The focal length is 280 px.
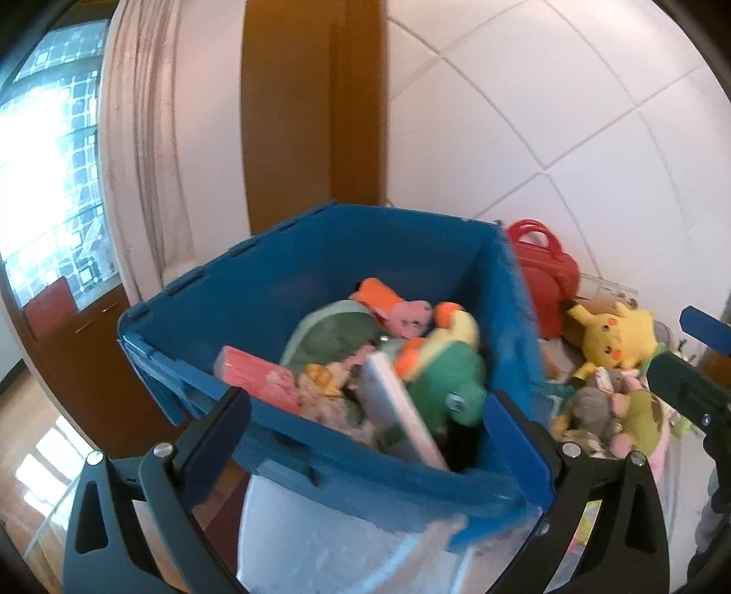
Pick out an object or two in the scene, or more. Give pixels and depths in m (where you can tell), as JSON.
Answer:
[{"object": "white flat box", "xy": [402, 411], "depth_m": 0.237}, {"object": "pink box", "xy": [261, 382], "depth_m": 0.348}, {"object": "yellow plush", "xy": [612, 334]}, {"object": "blue crate", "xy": [283, 283], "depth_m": 0.498}, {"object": "red handbag", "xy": [548, 270], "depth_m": 0.572}]

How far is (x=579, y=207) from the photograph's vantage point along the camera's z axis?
57.5 cm

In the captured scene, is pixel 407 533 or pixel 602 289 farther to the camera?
pixel 602 289

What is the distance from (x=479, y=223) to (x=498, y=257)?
17.1 centimetres

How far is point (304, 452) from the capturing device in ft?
0.51

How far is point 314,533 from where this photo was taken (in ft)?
1.00

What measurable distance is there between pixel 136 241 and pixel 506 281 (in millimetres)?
1201

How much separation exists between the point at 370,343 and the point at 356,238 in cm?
31.0

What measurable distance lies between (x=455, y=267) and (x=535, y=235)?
0.26m

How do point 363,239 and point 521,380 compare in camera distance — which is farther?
point 363,239

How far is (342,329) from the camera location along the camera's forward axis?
19.09 inches

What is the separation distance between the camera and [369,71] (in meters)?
0.51

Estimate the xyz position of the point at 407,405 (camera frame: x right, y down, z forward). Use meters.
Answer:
(0.037, 0.088, 0.239)

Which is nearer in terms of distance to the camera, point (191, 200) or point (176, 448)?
point (176, 448)

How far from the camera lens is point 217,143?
0.89 m

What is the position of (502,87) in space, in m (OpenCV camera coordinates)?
(0.358, -0.575, 0.495)

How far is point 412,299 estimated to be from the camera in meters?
0.71

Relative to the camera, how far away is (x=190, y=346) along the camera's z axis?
315 millimetres
